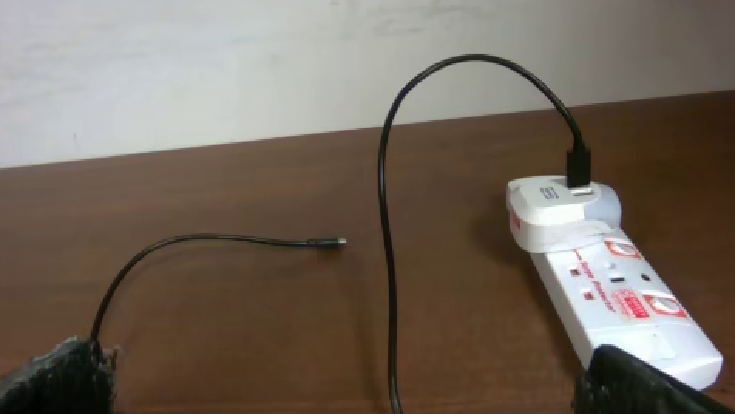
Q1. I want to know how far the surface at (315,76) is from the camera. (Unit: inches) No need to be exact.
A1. ~23 inches

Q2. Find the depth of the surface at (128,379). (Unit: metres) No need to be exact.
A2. ~0.32 metres

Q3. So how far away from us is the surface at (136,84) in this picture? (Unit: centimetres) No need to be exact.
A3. ~58 centimetres

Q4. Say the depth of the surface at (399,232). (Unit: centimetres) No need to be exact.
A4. ~43 centimetres

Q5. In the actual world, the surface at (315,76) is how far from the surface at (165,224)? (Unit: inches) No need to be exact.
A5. ~10 inches

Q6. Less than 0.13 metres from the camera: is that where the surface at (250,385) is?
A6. no

